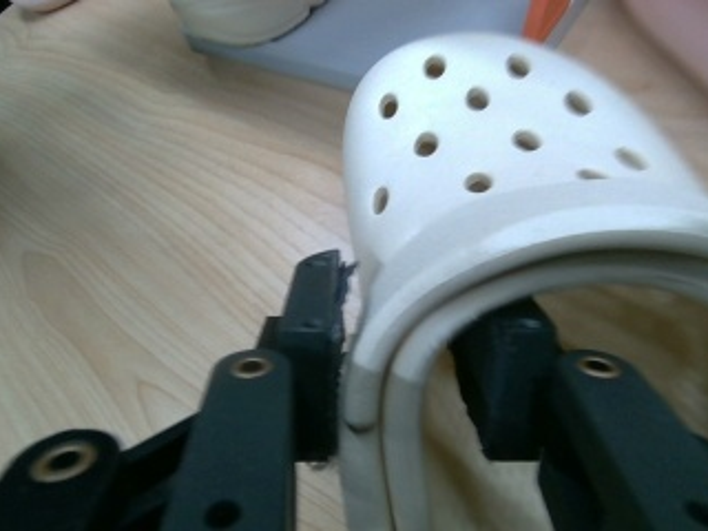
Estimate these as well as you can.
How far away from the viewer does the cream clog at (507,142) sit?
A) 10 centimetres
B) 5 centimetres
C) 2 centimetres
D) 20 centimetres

A) 10 centimetres

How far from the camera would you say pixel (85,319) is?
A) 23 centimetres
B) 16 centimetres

A) 23 centimetres

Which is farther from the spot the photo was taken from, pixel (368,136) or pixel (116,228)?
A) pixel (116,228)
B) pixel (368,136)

A) pixel (116,228)

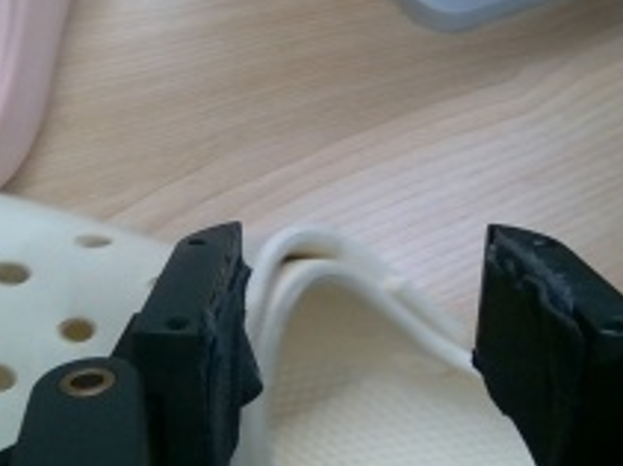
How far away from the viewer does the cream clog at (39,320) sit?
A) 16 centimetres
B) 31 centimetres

A) 16 centimetres

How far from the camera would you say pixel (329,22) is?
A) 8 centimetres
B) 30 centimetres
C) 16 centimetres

B) 30 centimetres

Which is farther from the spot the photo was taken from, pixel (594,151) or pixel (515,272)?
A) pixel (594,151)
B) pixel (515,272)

A) pixel (594,151)

